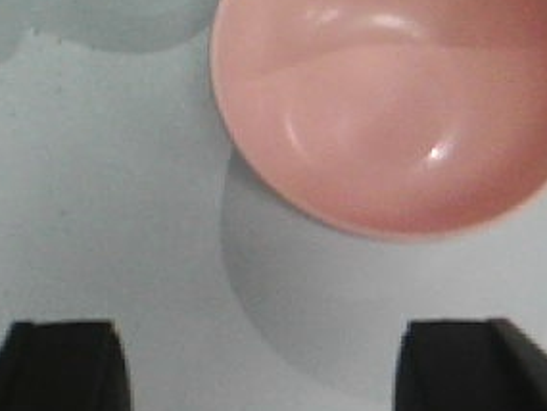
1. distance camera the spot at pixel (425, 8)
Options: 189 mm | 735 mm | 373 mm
373 mm
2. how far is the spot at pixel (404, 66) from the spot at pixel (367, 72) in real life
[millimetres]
15 mm
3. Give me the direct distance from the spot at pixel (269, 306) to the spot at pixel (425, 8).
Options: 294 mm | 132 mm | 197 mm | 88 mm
132 mm
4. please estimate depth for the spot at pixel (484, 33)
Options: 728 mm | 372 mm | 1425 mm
372 mm
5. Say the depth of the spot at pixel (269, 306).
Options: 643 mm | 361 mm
361 mm
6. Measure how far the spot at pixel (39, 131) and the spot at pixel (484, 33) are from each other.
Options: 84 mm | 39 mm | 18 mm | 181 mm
181 mm
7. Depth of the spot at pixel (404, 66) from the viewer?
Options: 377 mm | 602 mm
377 mm
